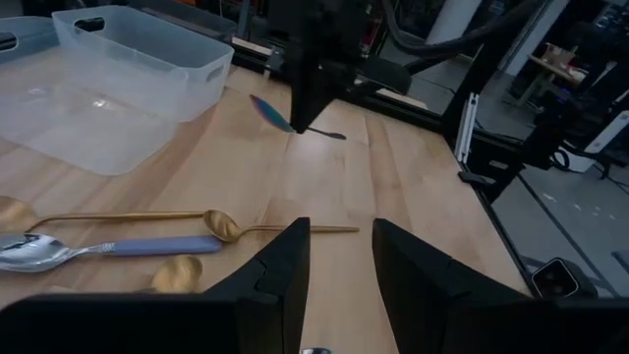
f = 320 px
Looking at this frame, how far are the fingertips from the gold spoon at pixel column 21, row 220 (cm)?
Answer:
It's 27.5 centimeters.
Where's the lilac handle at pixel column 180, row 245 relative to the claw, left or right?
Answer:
My answer: left.
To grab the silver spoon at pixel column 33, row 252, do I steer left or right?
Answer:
I'd say left.
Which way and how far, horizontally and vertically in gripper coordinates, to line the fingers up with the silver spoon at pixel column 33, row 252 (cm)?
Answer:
You'd move 21.3 centimeters to the left and 7.0 centimeters down.
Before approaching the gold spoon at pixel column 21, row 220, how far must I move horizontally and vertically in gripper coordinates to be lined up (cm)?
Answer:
Aligning the claw with the gold spoon at pixel column 21, row 220 in the gripper's own frame takes 24.0 centimeters to the left and 5.8 centimeters down.
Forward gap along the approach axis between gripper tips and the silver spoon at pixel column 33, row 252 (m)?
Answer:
Looks like 0.097 meters.
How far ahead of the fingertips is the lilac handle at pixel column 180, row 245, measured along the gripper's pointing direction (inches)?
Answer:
The lilac handle at pixel column 180, row 245: 5.8 inches.
